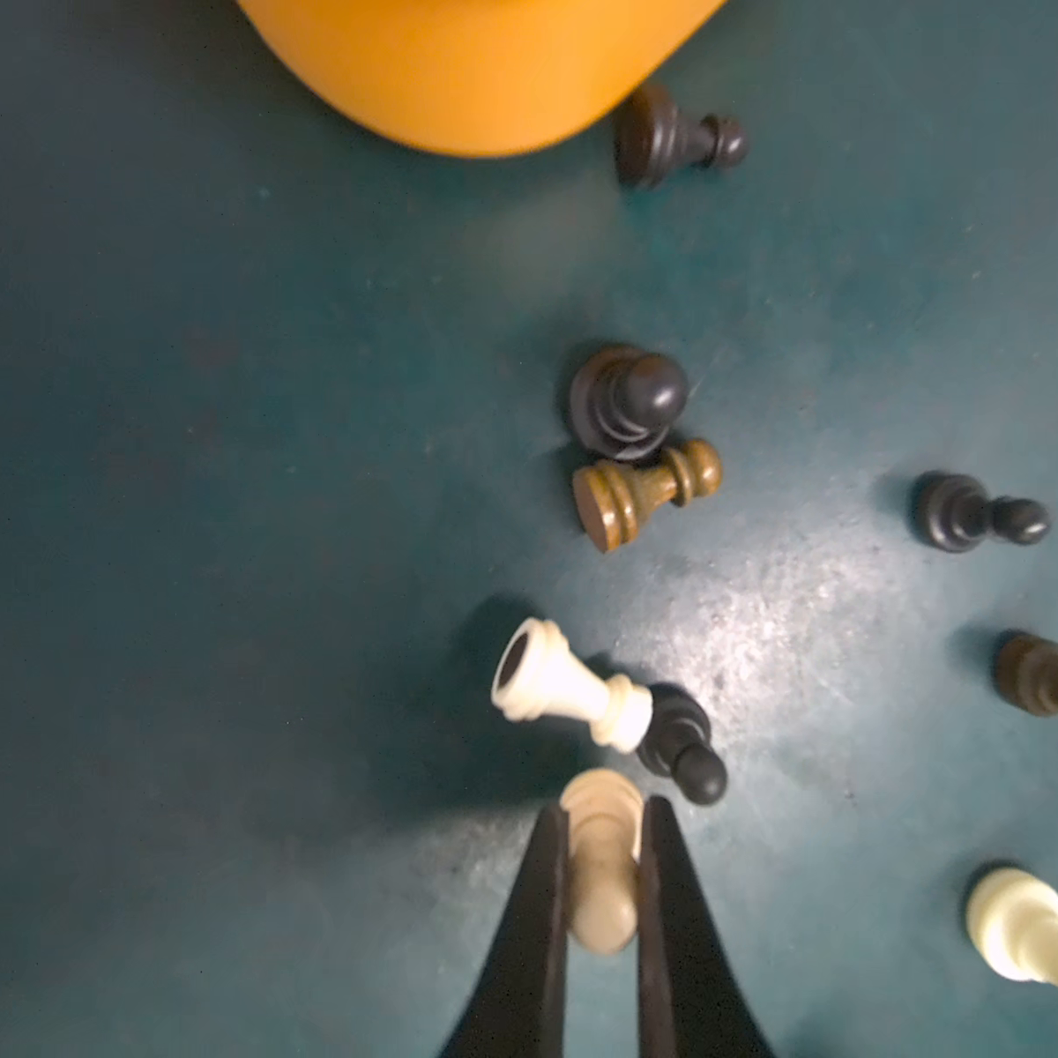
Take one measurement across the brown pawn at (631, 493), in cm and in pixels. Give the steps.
Actual size ≈ 2.7 cm
Edge pixels: (580, 516), (719, 457)
Apparent size = sqrt((719 - 580)^2 + (516 - 457)^2) = 151 px
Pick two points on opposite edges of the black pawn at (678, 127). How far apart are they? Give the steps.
Actual size ≈ 2.0 cm
Edge pixels: (615, 144), (722, 116)
Apparent size = sqrt((722 - 615)^2 + (144 - 116)^2) = 111 px
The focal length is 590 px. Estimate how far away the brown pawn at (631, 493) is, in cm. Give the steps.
Distance = focal length * actual size / apparent size = 590 * 2.7 / 151 = 10.5 cm
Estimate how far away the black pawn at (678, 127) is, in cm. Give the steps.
Distance = focal length * actual size / apparent size = 590 * 2.0 / 111 = 10.6 cm
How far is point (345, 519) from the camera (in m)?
0.109
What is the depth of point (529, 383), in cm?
11.2
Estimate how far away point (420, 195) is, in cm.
10.8
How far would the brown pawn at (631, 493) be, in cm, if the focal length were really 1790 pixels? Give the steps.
Distance = focal length * actual size / apparent size = 1790 * 2.7 / 151 = 32.0 cm
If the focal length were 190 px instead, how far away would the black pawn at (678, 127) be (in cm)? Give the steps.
Distance = focal length * actual size / apparent size = 190 * 2.0 / 111 = 3.4 cm
